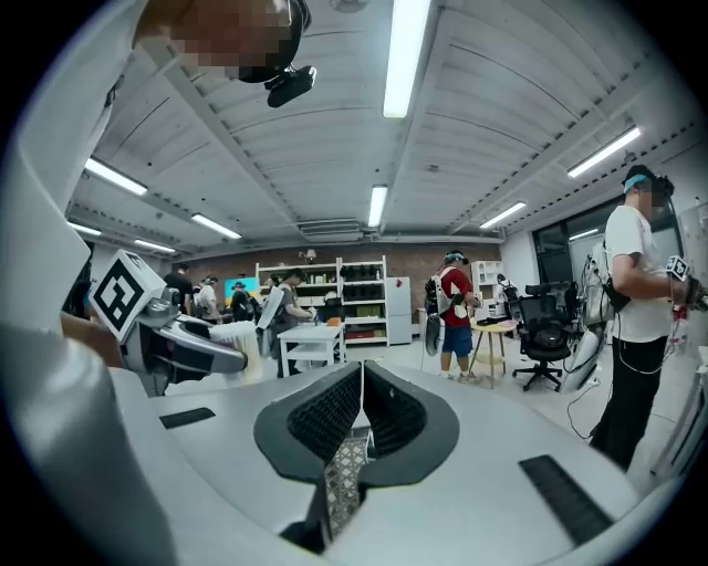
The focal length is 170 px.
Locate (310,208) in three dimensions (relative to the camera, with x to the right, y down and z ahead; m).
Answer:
(-0.997, -1.463, 3.144)

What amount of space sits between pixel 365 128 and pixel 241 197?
2.369 metres

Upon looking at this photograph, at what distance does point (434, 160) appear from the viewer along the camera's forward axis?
1.908 m

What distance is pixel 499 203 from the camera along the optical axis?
276.1 cm

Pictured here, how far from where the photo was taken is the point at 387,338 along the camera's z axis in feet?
12.108

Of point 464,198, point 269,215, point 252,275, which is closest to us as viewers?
point 464,198

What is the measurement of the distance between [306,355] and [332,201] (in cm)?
264.7

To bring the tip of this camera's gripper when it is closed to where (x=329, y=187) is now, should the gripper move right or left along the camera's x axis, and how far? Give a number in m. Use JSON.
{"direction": "left", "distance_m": 0.497}

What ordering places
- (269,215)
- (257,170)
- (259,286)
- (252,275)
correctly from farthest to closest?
(252,275) → (259,286) → (269,215) → (257,170)

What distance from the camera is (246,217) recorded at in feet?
10.299

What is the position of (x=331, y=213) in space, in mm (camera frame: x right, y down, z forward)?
(-615, -1452, 3451)

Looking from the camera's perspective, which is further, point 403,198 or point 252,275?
point 252,275

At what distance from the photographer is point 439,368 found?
229.0 centimetres

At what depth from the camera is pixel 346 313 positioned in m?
3.956

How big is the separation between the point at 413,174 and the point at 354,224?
1.702m

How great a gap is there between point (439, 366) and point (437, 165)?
120.67 inches

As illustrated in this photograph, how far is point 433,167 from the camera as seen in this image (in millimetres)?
2046

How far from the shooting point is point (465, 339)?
1.625 m

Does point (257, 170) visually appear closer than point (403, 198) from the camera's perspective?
Yes

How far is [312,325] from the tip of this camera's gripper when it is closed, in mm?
2328

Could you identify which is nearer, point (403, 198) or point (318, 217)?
point (403, 198)

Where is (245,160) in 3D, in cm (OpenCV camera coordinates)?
(-142.5, -149.3, 156.8)

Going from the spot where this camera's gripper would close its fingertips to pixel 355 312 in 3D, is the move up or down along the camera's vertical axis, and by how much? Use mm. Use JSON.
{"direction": "down", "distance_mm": 703}

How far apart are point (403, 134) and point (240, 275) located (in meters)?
4.751

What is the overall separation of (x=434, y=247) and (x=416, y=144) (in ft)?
10.333

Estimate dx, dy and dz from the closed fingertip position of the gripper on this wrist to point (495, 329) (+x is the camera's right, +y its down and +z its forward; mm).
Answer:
(1521, 500, 1426)

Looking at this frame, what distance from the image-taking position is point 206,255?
4246mm
